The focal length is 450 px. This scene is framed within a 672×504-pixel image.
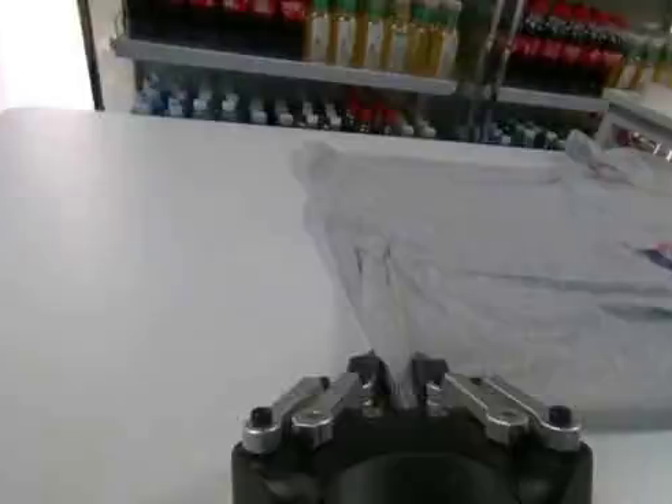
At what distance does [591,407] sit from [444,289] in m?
0.108

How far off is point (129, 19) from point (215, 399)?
46.50 inches

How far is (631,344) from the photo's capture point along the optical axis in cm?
25.9

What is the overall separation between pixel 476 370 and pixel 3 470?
199mm

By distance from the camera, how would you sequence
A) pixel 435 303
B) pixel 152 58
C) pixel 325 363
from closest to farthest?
pixel 325 363 → pixel 435 303 → pixel 152 58

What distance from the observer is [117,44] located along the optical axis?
3.622ft

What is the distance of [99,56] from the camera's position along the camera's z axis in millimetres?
1058

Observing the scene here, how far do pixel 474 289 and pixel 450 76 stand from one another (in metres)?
1.136

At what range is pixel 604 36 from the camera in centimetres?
130.1

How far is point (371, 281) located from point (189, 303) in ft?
0.352

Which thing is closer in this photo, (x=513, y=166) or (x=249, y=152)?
(x=249, y=152)

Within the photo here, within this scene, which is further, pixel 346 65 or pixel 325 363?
pixel 346 65

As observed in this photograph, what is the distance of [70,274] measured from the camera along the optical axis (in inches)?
10.54

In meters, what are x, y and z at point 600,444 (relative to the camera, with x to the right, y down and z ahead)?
(0.125, 0.091, 0.203)

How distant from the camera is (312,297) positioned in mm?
275

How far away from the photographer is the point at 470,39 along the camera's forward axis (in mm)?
1214

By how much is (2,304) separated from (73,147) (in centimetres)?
21.5

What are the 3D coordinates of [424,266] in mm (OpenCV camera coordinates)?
(62, 10, 311)

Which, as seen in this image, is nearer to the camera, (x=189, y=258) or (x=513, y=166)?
(x=189, y=258)

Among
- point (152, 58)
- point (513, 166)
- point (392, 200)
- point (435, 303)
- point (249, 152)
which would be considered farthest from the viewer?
point (152, 58)

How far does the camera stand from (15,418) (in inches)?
7.44

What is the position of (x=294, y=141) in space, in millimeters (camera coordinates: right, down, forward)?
(-43, -119, 496)

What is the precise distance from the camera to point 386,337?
23.6cm
